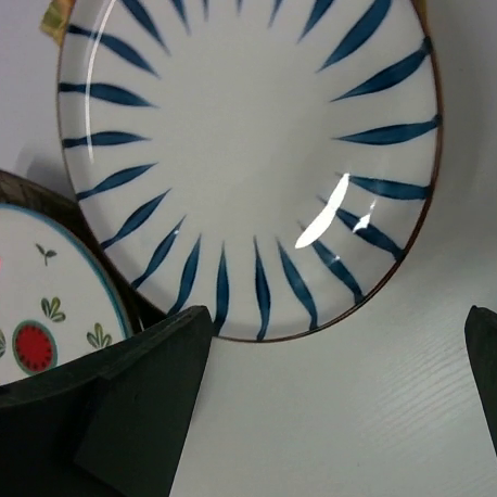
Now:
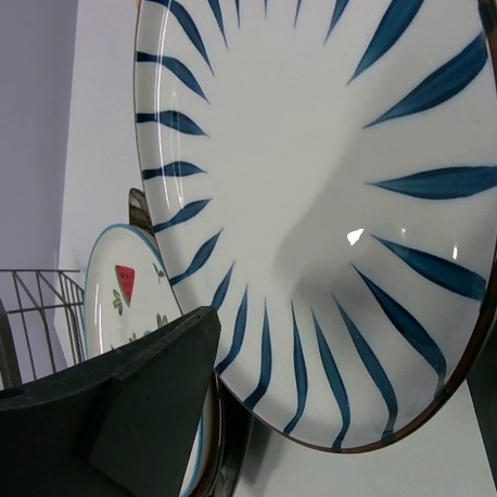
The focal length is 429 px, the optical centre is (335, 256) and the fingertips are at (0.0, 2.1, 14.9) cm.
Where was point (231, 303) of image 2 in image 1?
[178, 254]
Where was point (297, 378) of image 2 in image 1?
[259, 298]
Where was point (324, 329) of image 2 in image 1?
[288, 251]
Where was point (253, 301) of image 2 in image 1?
[207, 246]
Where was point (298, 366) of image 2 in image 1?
[261, 288]
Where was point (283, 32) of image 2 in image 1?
[257, 31]
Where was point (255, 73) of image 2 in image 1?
[222, 58]
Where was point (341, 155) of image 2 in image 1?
[309, 121]
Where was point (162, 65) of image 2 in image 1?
[99, 41]
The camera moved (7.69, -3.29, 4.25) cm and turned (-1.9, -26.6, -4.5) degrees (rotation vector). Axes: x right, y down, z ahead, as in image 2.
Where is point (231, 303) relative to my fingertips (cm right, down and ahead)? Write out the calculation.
Same point in image 1: (178, 254)
Lens distortion: small
With the camera's turn undone = (178, 254) rotated by (1.9, 26.6, 4.5) degrees = (385, 236)
Disparity in x = 385 − 231 = 154 px
Pixels from centre = 385 − 335 = 50 px
Depth = (focal length × move right − pixels from centre × move ahead) / disparity = (429 × 7.69 − 50 × 4.25) / 154 = (3299.01 − 212.5) / 154 = 3086.51 / 154 = 20.0 cm
Right of the camera = (x − centre x) × depth / focal length = (231 − 335) × 20.0 / 429 = -4.8 cm
Down from the camera = (y − centre y) × depth / focal length = (303 − 256) × 20.0 / 429 = 2.2 cm
Offset = (right, down, depth) − fingertips = (-4.8, 2.2, 20.0) − (0.0, 2.1, 14.9) = (-4.8, 0.1, 5.1) cm
Between the fingers? no
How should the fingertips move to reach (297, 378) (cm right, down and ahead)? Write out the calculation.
Same point in image 1: (259, 298)
Lens distortion: small
With the camera's turn undone = (259, 298) rotated by (1.9, 26.6, 4.5) degrees = (460, 286)
Disparity in x = 460 − 297 = 163 px
Pixels from centre = 460 − 335 = 125 px
Depth = (focal length × move right − pixels from centre × move ahead) / disparity = (429 × 7.69 − 125 × 4.25) / 163 = (3299.01 − 531.25) / 163 = 2767.76 / 163 = 17.0 cm
Right of the camera = (x − centre x) × depth / focal length = (297 − 335) × 17.0 / 429 = -1.5 cm
Down from the camera = (y − centre y) × depth / focal length = (378 − 256) × 17.0 / 429 = 4.8 cm
Offset = (right, down, depth) − fingertips = (-1.5, 4.8, 17.0) − (0.0, 2.1, 14.9) = (-1.5, 2.7, 2.1) cm
Between the fingers? no
